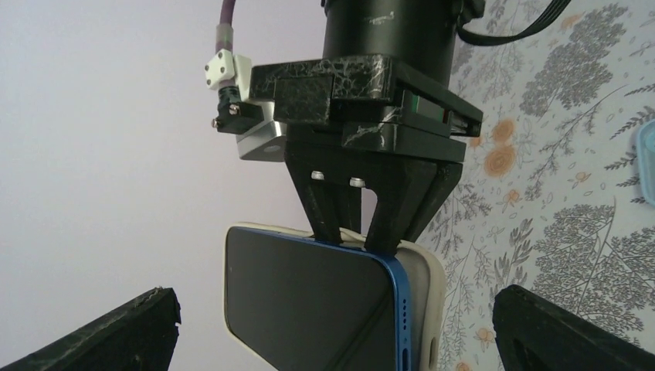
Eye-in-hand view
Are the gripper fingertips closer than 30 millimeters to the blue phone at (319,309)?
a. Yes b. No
b
